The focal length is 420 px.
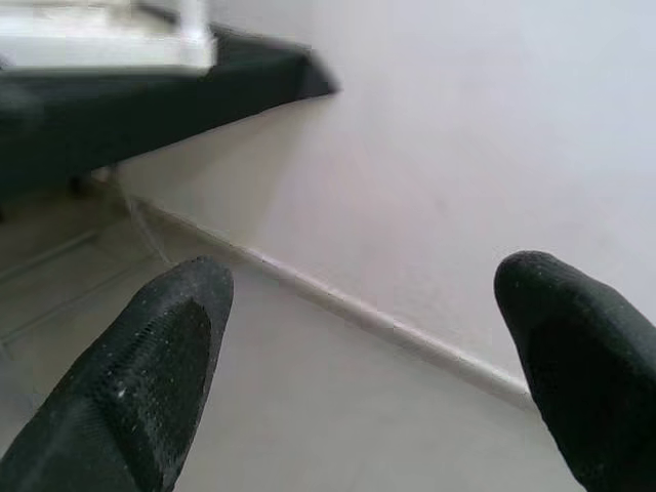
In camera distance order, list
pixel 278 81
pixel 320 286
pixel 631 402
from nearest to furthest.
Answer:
1. pixel 631 402
2. pixel 278 81
3. pixel 320 286

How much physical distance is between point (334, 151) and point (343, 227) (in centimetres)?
18.0

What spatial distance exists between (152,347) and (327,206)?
0.916 meters

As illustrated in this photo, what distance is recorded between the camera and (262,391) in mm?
871

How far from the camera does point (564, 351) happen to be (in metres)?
0.075

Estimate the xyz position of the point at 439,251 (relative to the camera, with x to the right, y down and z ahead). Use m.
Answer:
(0.233, 0.022, 0.870)

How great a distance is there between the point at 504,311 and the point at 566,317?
0.87 inches

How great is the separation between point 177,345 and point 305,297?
1033 mm

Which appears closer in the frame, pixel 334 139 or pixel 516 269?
pixel 516 269

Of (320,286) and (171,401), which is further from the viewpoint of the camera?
(320,286)

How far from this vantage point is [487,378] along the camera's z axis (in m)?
0.926

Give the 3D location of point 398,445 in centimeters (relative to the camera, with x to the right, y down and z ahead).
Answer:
(14.0, 40.6, 82.3)

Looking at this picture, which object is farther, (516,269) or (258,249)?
(258,249)

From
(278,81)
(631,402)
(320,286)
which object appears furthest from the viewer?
(320,286)

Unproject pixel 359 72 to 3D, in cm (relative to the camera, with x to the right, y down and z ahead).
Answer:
(6.1, -32.9, 80.6)

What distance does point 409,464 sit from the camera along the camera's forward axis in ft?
2.625

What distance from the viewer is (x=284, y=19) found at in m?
0.842

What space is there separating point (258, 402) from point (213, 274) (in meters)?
0.838

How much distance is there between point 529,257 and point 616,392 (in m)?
0.034

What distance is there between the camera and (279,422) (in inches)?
32.76

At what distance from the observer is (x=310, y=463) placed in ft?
2.598

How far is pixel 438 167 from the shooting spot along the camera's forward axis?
2.637ft

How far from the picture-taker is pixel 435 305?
0.937 m
